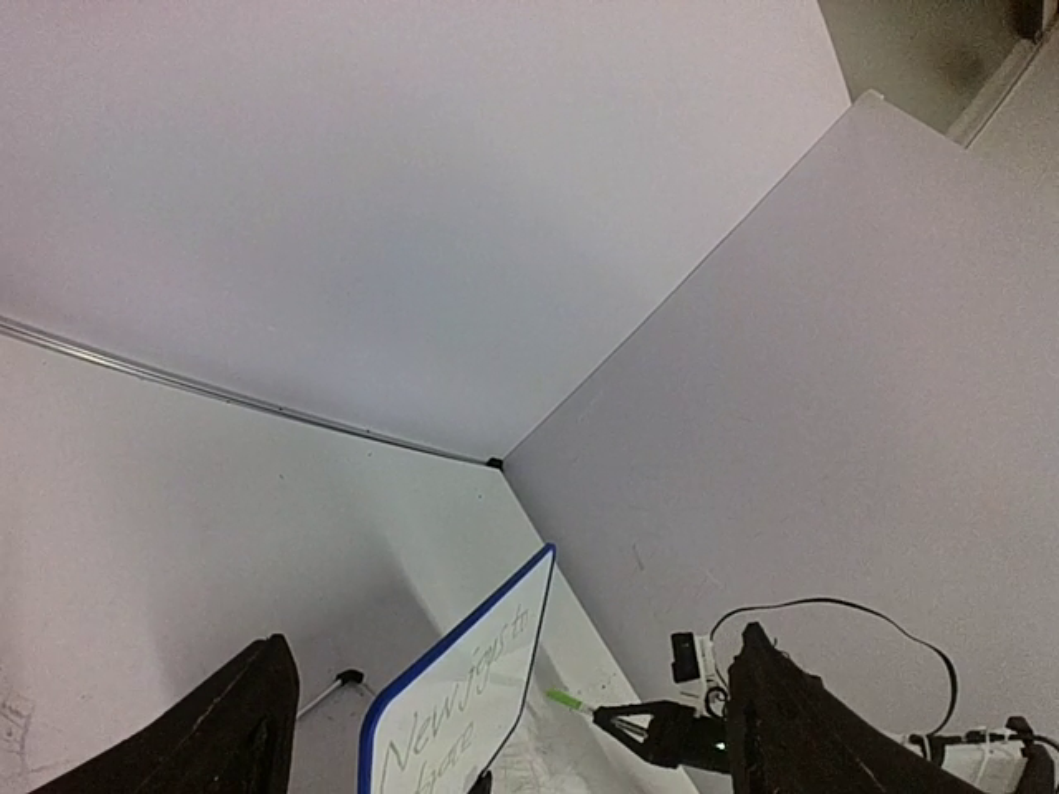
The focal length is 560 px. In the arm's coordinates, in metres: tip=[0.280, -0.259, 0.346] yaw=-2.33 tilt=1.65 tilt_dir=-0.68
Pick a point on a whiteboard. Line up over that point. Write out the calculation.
Whiteboard: at (436, 728)
Spot straight below the gripper: below the picture
Offset right in the picture ≈ 0.109 m
Offset up in the picture ≈ 0.142 m
Picture right, in the arm's axes = (cos(yaw), sin(yaw)) = (cos(-2.33), sin(-2.33)) = (-0.688, -0.725)
Picture up, in the arm's axes = (-sin(yaw), cos(yaw)) = (0.725, -0.688)
Move = offset right × picture right + offset up × picture up = 0.109 × (-0.688, -0.725) + 0.142 × (0.725, -0.688) = (0.028, -0.177) m
New position = tip + move = (0.280, -0.259) + (0.028, -0.177) = (0.308, -0.436) m
Distance to move = √(0.028² + (-0.177)²) = 0.179 m
Lined up to begin with (within 0.02 m)? 0.179 ≥ 0.02, so no
